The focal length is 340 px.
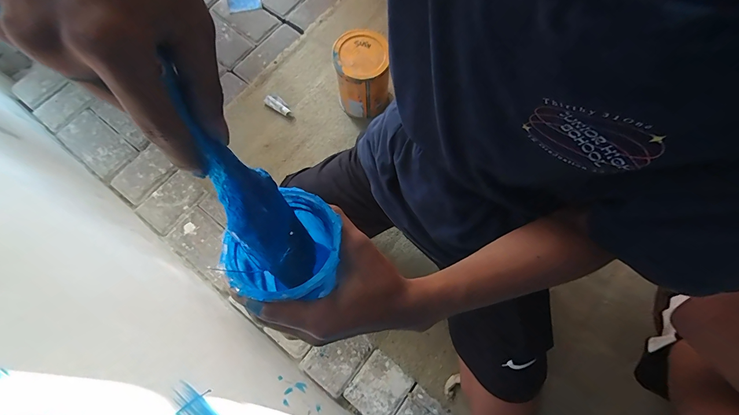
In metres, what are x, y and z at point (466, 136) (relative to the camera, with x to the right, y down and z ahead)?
(0.100, -0.073, 0.345)

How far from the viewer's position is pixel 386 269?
0.877 ft

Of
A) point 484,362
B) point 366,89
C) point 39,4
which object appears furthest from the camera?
point 366,89

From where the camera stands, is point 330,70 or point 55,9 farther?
point 330,70

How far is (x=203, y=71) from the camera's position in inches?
7.15

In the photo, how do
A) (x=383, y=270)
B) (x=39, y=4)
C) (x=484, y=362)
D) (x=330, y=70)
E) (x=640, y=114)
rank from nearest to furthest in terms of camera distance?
(x=39, y=4), (x=640, y=114), (x=383, y=270), (x=484, y=362), (x=330, y=70)

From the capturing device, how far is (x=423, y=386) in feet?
2.27

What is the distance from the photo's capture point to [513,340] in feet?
1.65

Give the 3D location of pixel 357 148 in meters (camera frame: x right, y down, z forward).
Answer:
(-0.020, -0.101, 0.577)

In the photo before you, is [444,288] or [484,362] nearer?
[444,288]

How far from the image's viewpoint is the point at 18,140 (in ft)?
2.31

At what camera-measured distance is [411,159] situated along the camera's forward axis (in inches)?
18.45

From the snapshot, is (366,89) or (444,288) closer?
(444,288)

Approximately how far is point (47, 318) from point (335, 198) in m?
0.36

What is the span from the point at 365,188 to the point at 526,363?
0.37m

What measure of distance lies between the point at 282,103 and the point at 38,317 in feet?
2.22

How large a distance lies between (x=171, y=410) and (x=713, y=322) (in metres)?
0.62

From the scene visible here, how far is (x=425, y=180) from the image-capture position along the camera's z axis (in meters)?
0.46

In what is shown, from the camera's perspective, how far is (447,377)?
686 millimetres

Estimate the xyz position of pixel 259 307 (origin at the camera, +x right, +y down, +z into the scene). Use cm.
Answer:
(-7.6, 7.0, 23.3)

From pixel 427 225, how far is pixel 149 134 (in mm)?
382

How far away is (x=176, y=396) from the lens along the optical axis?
1.239ft

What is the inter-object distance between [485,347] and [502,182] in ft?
0.95
